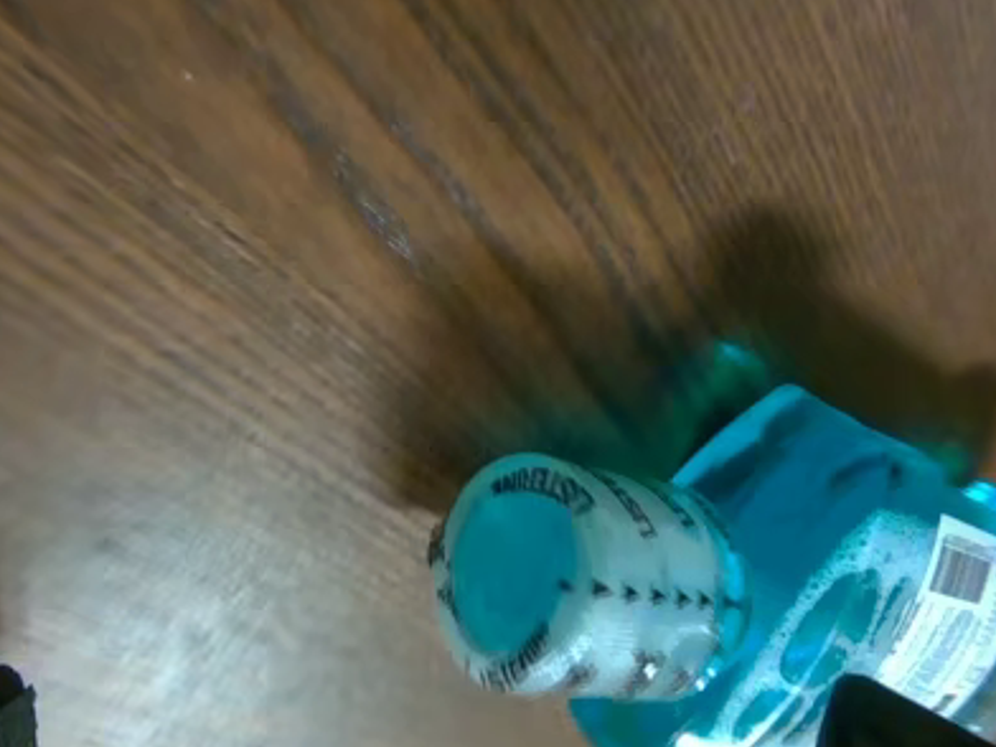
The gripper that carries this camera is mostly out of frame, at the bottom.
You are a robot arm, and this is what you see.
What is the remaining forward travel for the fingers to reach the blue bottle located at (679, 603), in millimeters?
~18 mm
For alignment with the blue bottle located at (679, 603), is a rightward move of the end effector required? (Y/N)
Y
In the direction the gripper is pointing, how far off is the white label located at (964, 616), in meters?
~0.049 m
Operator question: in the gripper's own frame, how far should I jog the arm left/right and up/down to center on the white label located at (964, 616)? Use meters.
right: 0.098 m / down: 0.024 m
